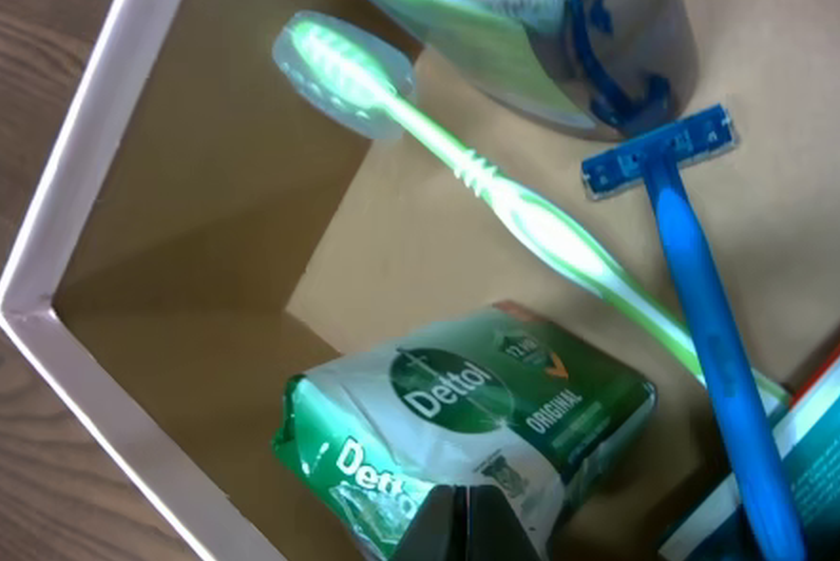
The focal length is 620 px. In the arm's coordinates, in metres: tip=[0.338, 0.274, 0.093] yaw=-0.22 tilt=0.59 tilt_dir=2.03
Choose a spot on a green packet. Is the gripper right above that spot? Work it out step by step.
Green packet: pixel (485, 402)
Going straight down, the gripper lands at: (504, 484)
Error right in the picture ≈ -0.006 m
Error up in the picture ≈ 0.015 m
Picture right, in the arm's axes = (cos(yaw), sin(yaw)) = (cos(-0.22), sin(-0.22)) = (0.976, -0.218)
Picture up, in the arm's axes = (-sin(yaw), cos(yaw)) = (0.218, 0.976)
Move = error right × picture right + error up × picture up = -0.006 × (0.976, -0.218) + 0.015 × (0.218, 0.976) = (-0.003, 0.016) m
New position = tip + move = (0.338, 0.274) + (-0.003, 0.016) = (0.335, 0.290) m
Distance to move = √((-0.003)² + 0.016²) = 0.016 m
Lined up (within 0.02 m)? 0.016 < 0.02, so yes
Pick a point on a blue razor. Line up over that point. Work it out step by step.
Blue razor: pixel (649, 158)
Going straight down, the gripper lands at: (504, 484)
Error right in the picture ≈ 0.019 m
Error up in the picture ≈ 0.076 m
Picture right, in the arm's axes = (cos(yaw), sin(yaw)) = (cos(-0.22), sin(-0.22)) = (0.976, -0.218)
Picture up, in the arm's axes = (-sin(yaw), cos(yaw)) = (0.218, 0.976)
Move = error right × picture right + error up × picture up = 0.019 × (0.976, -0.218) + 0.076 × (0.218, 0.976) = (0.035, 0.070) m
New position = tip + move = (0.338, 0.274) + (0.035, 0.070) = (0.373, 0.344) m
Distance to move = √(0.035² + 0.070²) = 0.078 m
Lined up already (within 0.02 m)? 0.078 ≥ 0.02, so no
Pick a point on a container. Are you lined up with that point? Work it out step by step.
Container: pixel (236, 240)
Going straight down, the gripper lands at: (504, 484)
Error right in the picture ≈ -0.102 m
Error up in the picture ≈ 0.054 m
Picture right, in the arm's axes = (cos(yaw), sin(yaw)) = (cos(-0.22), sin(-0.22)) = (0.976, -0.218)
Picture up, in the arm's axes = (-sin(yaw), cos(yaw)) = (0.218, 0.976)
Move = error right × picture right + error up × picture up = -0.102 × (0.976, -0.218) + 0.054 × (0.218, 0.976) = (-0.088, 0.075) m
New position = tip + move = (0.338, 0.274) + (-0.088, 0.075) = (0.250, 0.349) m
Distance to move = √((-0.088)² + 0.075²) = 0.116 m
Lined up (within 0.02 m)? 0.116 ≥ 0.02, so no
